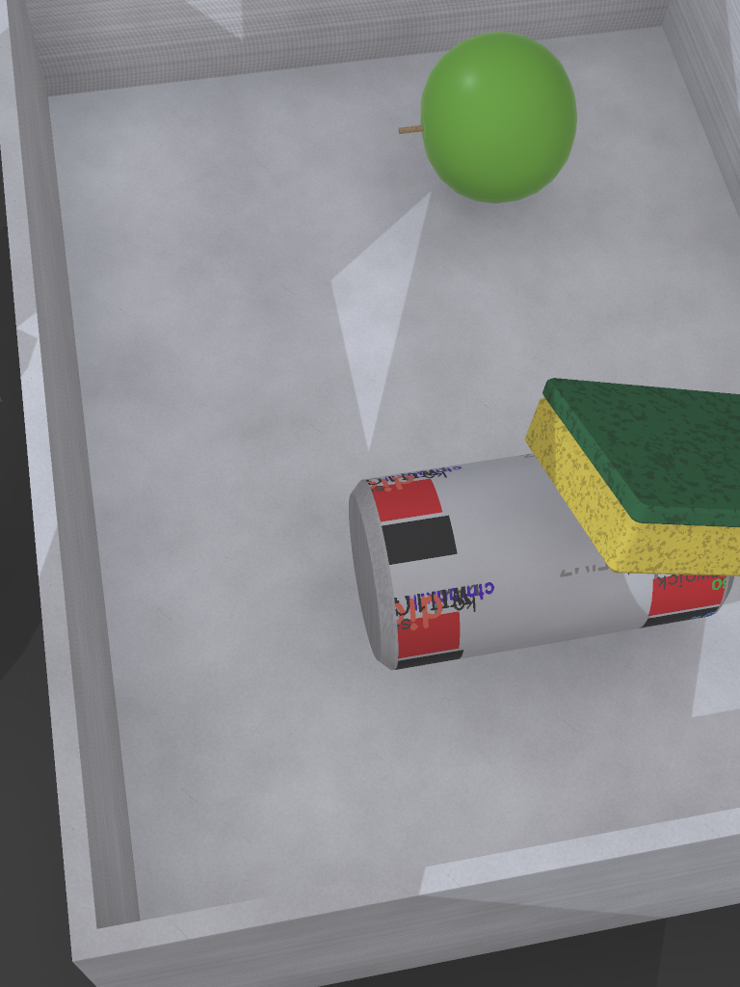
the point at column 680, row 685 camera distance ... 48.7 centimetres
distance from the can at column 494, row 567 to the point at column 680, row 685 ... 9.7 centimetres
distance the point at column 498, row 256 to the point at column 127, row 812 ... 27.4 centimetres
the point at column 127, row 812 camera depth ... 45.7 centimetres
